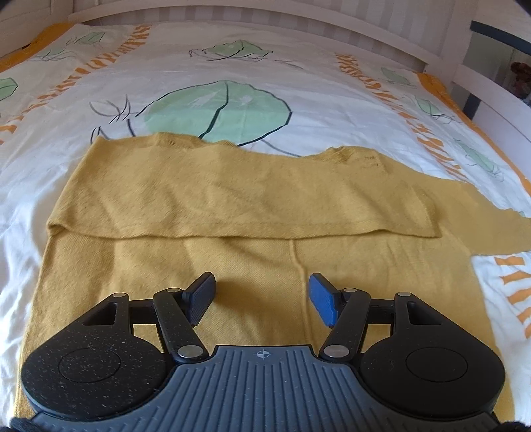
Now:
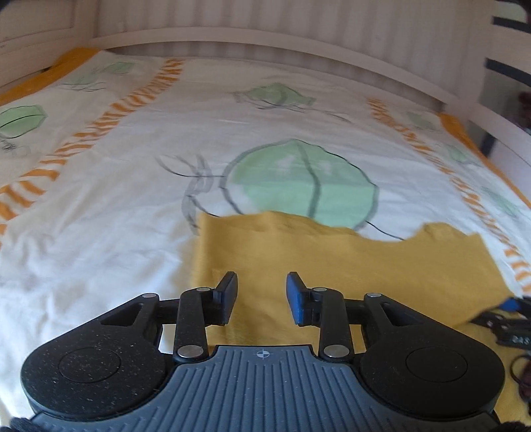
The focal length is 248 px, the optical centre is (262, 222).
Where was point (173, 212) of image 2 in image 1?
[82, 139]
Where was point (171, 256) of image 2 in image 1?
[63, 168]
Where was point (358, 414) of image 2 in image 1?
on the gripper
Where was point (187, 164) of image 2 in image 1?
[113, 107]
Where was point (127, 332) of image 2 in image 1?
on the gripper
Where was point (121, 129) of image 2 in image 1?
[74, 88]
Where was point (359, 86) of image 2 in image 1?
[330, 42]
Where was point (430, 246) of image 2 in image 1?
[336, 165]
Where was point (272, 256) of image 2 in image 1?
[137, 163]
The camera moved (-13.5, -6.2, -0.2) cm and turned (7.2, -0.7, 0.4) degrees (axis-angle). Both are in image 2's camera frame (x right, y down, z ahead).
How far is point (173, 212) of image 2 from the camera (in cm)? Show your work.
In image 1: (82, 139)
Lens distortion: too large to triangulate
Depth by eye ≈ 26.3 cm
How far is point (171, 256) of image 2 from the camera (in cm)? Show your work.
In image 1: (63, 168)
Lens distortion: too large to triangulate
Depth by eye ≈ 21.4 cm
